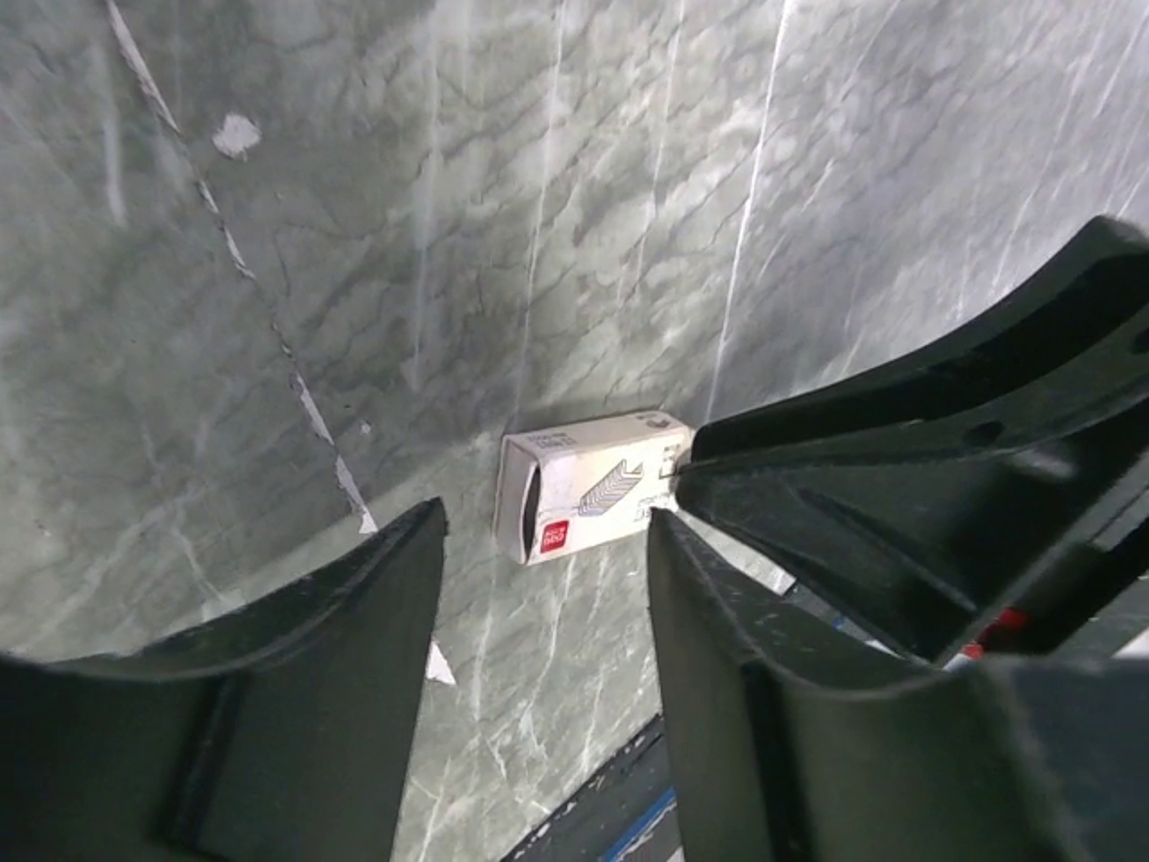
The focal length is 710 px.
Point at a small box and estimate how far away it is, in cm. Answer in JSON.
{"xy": [580, 485], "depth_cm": 17.9}
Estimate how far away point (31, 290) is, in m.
0.104
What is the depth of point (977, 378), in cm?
17.9
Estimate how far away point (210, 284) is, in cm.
12.0
